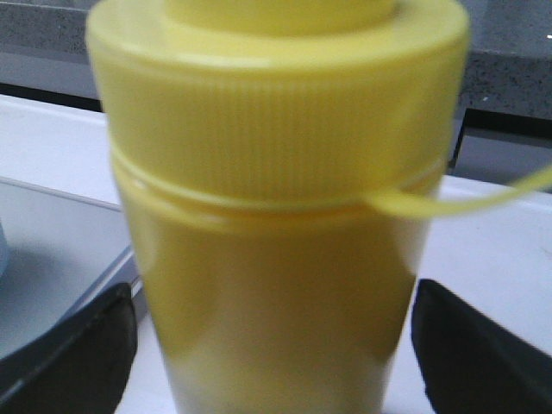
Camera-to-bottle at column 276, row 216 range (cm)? 7.1 cm.
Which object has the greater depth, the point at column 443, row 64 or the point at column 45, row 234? The point at column 45, row 234.
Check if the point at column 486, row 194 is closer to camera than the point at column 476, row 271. No.
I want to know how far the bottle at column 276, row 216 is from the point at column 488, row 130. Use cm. 29.2 cm.
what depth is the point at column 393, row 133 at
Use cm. 7.9 cm.
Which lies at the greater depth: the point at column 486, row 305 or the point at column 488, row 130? The point at column 488, row 130.
